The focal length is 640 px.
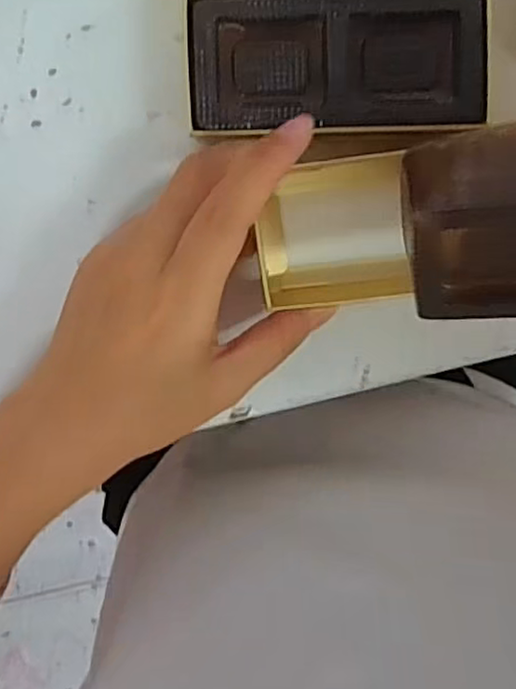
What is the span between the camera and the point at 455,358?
0.947 feet

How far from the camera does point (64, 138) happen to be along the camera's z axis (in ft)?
0.862

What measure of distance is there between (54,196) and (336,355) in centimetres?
14.1

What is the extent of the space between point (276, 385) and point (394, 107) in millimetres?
129

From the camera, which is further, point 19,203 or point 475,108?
point 19,203

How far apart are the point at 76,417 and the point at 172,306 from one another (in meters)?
0.057

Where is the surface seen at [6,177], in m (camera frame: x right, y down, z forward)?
(-0.109, -0.074, 0.267)

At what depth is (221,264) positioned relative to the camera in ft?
0.661

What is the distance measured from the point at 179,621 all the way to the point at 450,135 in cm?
19.4

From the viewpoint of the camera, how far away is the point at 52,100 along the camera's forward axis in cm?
25.9

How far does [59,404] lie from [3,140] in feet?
0.383

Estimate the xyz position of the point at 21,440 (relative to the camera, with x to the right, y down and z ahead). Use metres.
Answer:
(-0.086, 0.032, 0.240)

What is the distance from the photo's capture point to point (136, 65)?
0.256 m

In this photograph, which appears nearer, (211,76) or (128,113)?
(211,76)

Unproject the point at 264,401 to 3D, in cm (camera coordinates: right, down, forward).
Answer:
(0.3, 2.2, 29.4)

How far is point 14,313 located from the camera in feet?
0.928

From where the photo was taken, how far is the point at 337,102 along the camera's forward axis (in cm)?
23.9

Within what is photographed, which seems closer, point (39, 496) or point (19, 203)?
point (39, 496)

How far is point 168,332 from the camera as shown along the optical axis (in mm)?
215

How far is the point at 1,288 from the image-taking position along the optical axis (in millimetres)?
281

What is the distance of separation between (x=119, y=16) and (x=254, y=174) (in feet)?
0.384
